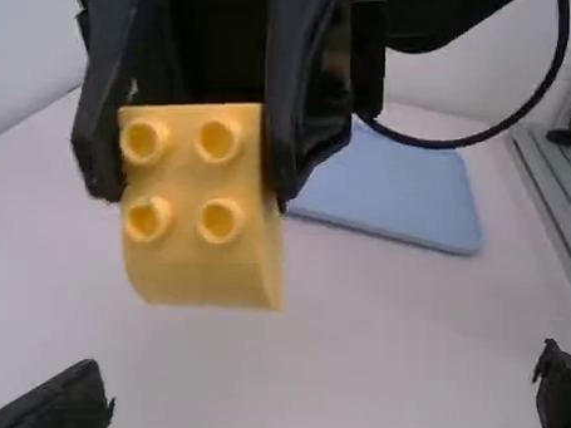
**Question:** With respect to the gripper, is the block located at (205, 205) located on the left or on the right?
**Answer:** left

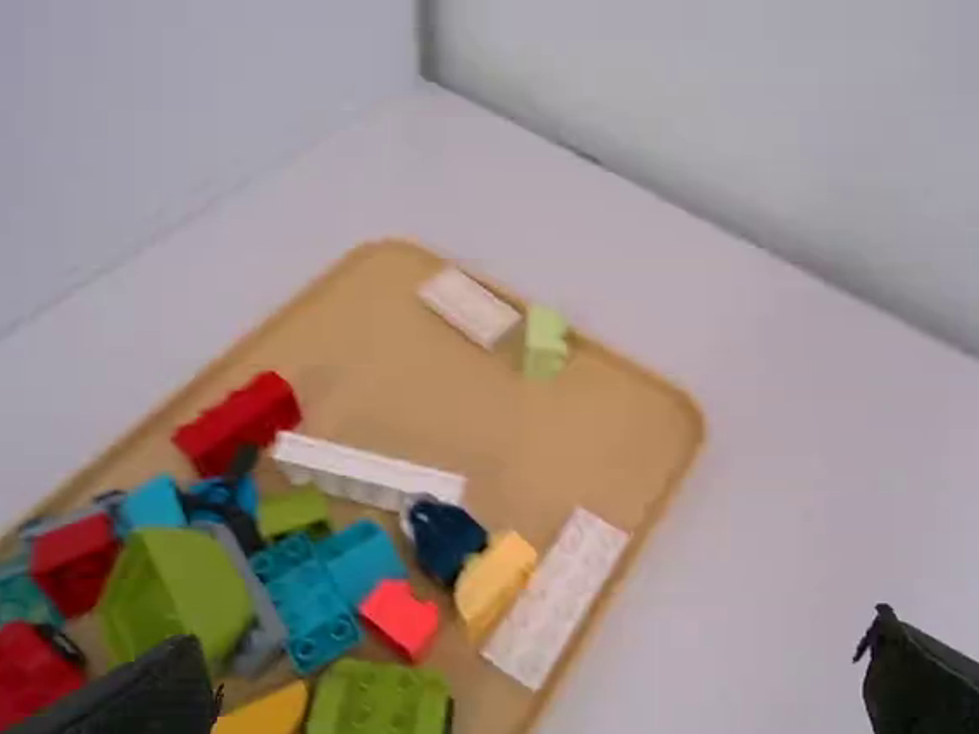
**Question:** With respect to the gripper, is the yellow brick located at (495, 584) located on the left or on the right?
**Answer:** left

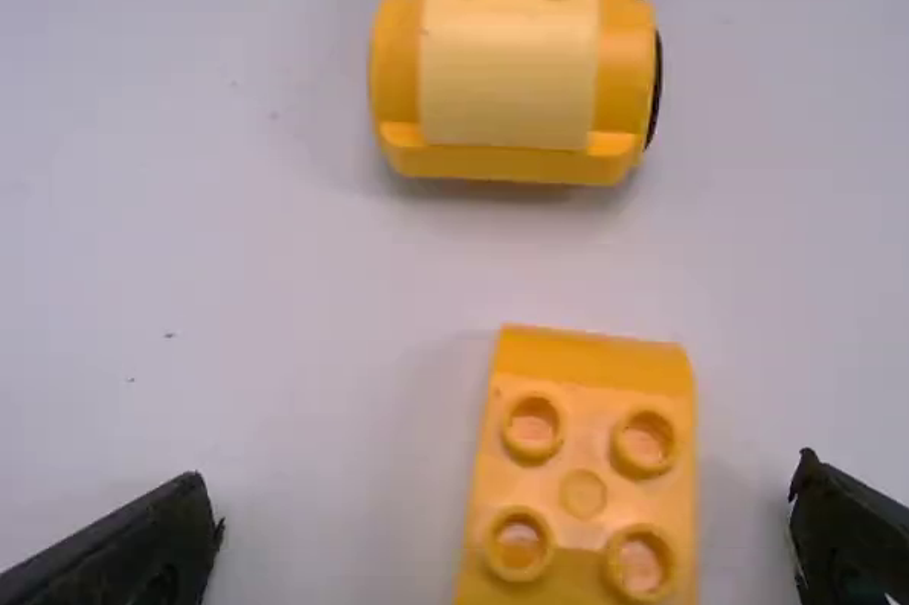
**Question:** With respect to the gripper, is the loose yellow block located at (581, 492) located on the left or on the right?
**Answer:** right

